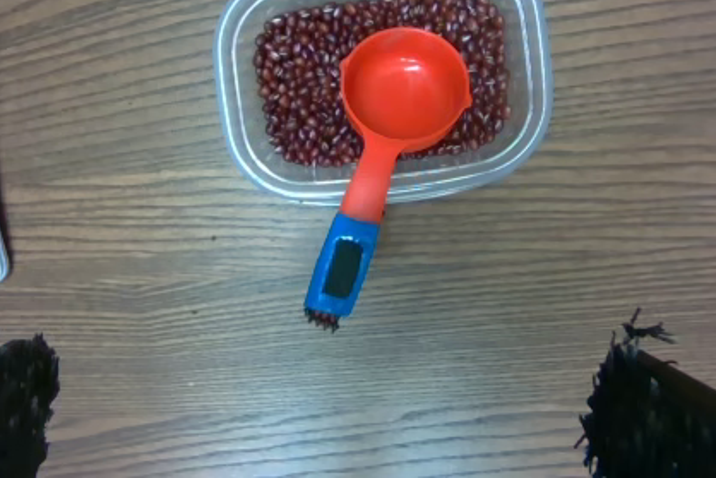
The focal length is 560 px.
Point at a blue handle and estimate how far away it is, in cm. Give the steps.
Pixel: (341, 269)
Opposite edges: (327, 312), (357, 221)
Apparent size = sqrt((357 - 327)**2 + (312 - 221)**2) = 96 px
True size ~ 4.4 cm
Distance from the camera = focal length * true size / apparent size = 560 * 4.4 / 96 = 25.7 cm
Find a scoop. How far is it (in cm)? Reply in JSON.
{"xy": [406, 76], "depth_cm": 28.6}
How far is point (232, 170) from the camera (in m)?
0.35
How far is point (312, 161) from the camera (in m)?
0.32
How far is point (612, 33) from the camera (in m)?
0.32
